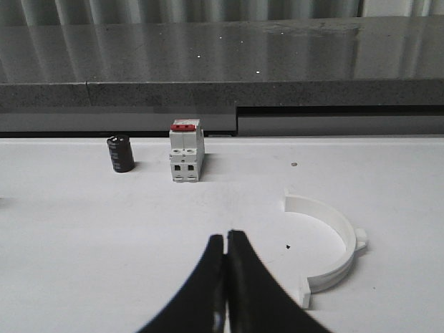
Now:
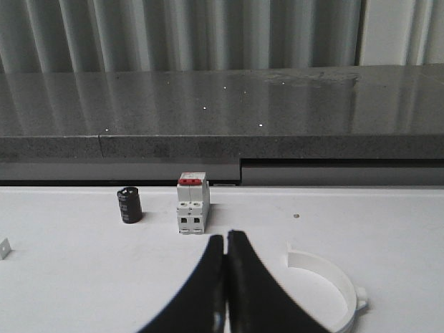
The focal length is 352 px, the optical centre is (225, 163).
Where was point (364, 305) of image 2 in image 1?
[363, 246]
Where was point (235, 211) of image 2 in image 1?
[230, 161]
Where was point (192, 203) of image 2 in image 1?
[186, 150]
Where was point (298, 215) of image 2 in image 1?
[296, 164]
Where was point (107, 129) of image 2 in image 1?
[95, 77]
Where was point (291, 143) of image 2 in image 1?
[290, 89]
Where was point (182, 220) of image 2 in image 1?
[175, 167]
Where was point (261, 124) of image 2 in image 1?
[258, 71]
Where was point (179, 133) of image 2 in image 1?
[171, 79]
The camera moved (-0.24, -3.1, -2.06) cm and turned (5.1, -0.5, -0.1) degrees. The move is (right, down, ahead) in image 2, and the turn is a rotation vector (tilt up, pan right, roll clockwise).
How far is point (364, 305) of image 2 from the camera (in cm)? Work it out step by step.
Same point in image 1: (363, 246)
Lens distortion: small
With the camera's turn undone = (363, 246) rotated by (-5.1, 0.5, 0.1) degrees = (370, 280)
Shift in y = 280 - 305 = -25 px
Pixels from centre = 280 - 163 = 117 px
Depth = (focal length * move down - pixels from centre * move ahead) / shift = (352 * (-3.1) - 117 * (-2.06)) / (-25) = (-1091.2 - (-241.02)) / (-25) = -850.18 / (-25) = 34.0 cm
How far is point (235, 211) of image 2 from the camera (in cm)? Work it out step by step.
Same point in image 1: (230, 161)
Lens distortion: small
With the camera's turn undone = (230, 161) rotated by (-5.1, 0.5, 0.1) degrees = (233, 192)
Shift in y = 192 - 211 = -19 px
Pixels from centre = 192 - 163 = 29 px
Depth = (focal length * move down - pixels from centre * move ahead) / shift = (352 * (-3.1) - 29 * (-2.06)) / (-19) = (-1091.2 - (-59.74)) / (-19) = -1031.46 / (-19) = 54.3 cm
